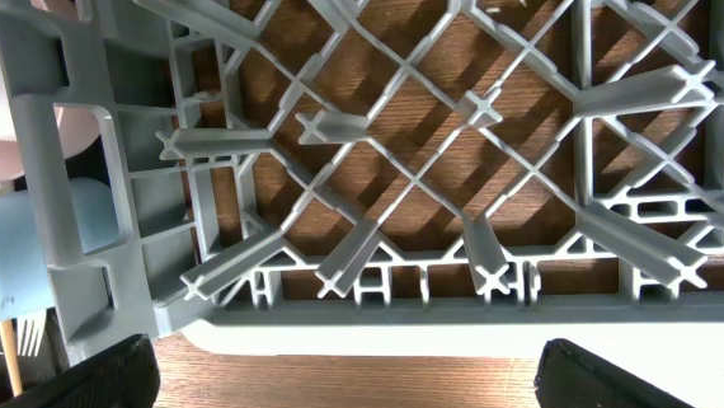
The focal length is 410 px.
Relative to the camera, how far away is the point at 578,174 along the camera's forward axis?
200mm

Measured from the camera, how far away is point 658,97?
0.401 ft

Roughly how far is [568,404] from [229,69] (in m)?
0.204

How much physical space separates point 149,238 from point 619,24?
24.0cm

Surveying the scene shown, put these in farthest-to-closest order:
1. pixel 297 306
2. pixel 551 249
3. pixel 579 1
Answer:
pixel 297 306
pixel 551 249
pixel 579 1

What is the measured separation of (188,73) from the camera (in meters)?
0.224

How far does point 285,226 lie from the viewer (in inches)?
8.75

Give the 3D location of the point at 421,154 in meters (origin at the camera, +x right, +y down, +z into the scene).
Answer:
(0.031, -0.026, 0.219)

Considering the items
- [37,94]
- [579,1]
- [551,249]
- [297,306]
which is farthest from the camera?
[297,306]

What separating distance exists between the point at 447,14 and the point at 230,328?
193mm

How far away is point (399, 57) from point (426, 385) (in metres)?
0.182

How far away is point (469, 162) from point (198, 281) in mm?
142

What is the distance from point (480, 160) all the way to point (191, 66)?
6.50 inches

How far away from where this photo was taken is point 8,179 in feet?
0.742

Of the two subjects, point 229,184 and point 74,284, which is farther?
point 229,184

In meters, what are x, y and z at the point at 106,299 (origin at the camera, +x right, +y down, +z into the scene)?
(-0.111, 0.041, 0.173)

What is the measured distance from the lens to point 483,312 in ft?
0.681

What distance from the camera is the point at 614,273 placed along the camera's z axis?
0.683ft

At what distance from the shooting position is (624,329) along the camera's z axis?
18.9cm

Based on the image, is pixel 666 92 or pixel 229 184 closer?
pixel 666 92

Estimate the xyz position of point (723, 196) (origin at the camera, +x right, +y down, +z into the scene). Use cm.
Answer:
(15.7, -0.3, 18.4)

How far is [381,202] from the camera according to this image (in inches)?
8.91

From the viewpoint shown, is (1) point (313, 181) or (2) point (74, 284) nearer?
(2) point (74, 284)
